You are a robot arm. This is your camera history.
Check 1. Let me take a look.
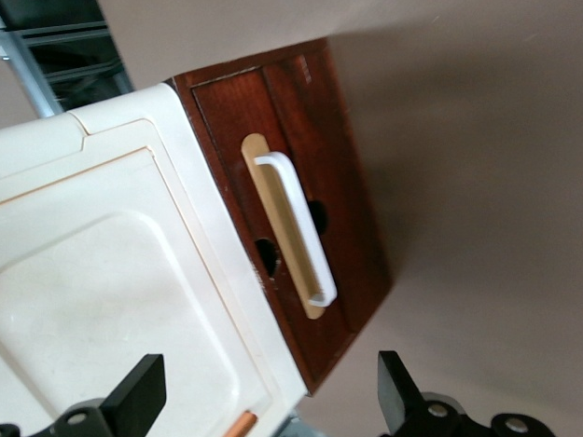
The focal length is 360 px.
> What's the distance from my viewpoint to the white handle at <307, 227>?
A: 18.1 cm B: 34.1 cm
B
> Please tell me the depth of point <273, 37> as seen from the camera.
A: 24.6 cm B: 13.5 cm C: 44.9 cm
C
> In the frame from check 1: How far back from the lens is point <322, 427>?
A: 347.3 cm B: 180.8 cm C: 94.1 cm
C
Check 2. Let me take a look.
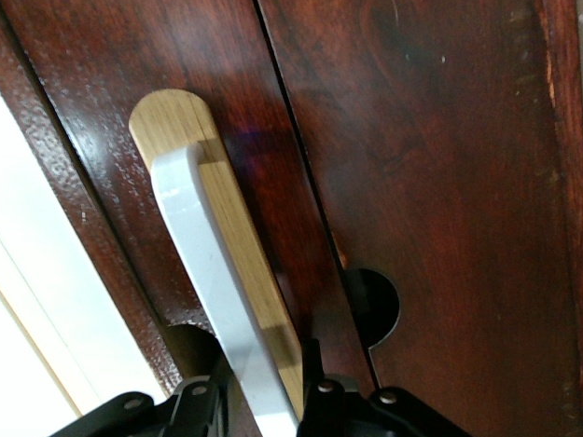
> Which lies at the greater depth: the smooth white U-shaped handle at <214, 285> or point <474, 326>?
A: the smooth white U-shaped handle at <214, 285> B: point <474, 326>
B
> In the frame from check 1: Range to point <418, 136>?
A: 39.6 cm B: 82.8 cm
A
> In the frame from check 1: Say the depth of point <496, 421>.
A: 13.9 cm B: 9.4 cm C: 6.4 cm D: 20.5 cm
B
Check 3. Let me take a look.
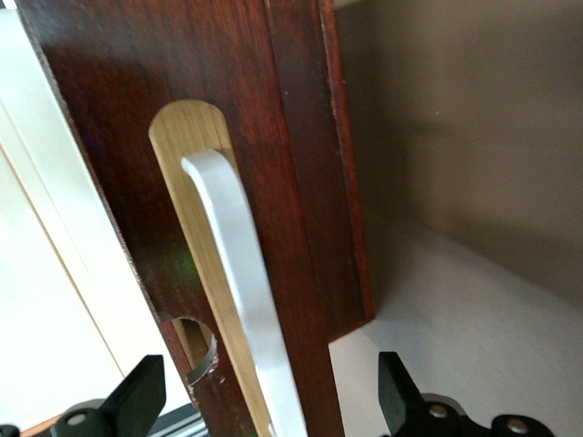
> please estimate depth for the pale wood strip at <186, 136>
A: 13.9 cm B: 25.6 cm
A
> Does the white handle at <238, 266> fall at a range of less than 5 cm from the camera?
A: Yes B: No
B
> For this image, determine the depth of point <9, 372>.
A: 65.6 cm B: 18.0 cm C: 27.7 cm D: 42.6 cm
C
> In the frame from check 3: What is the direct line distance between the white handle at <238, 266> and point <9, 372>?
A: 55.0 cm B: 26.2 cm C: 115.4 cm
B
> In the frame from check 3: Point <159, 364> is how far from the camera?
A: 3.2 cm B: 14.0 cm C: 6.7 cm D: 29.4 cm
B
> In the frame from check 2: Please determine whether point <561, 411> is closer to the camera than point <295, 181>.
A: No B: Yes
A
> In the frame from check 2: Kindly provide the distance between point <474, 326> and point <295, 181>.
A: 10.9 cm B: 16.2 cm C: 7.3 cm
A
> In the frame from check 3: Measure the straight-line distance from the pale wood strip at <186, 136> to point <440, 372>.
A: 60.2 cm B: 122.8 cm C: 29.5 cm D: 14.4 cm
C
